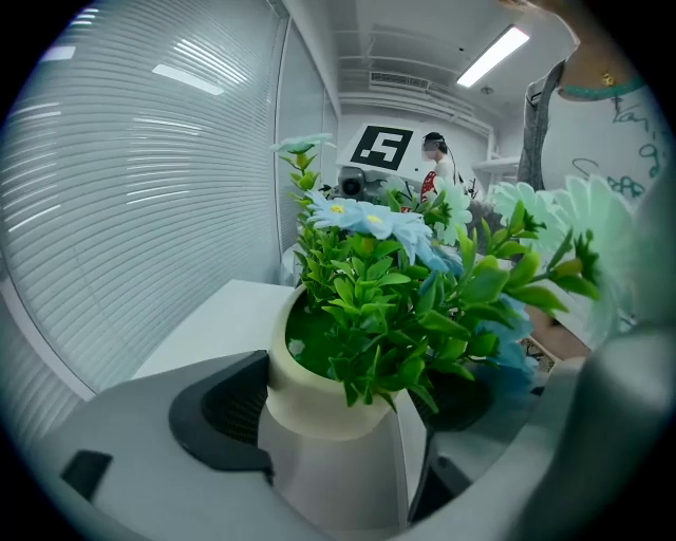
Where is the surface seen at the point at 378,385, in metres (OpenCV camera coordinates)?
(0.021, 0.061, 0.074)

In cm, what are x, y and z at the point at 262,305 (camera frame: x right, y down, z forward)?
(-22.0, 9.9, 43.0)

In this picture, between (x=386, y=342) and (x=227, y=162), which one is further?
(x=227, y=162)

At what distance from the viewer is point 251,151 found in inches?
23.46

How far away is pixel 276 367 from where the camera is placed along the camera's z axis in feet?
0.30

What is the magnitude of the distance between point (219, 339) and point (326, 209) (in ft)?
1.29

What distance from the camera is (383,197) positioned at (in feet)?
0.46

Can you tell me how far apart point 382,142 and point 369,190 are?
0.06 m

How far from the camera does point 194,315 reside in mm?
357

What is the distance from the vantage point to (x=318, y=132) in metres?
1.40

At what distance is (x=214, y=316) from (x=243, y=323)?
3.89 inches

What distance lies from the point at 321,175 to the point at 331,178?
0.57 meters

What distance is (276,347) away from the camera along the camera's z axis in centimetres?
9.7

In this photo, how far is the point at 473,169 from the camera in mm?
2210

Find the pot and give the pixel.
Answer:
[317, 418]

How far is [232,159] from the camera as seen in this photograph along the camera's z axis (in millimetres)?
506

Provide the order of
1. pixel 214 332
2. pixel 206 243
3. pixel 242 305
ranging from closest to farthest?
pixel 214 332, pixel 242 305, pixel 206 243
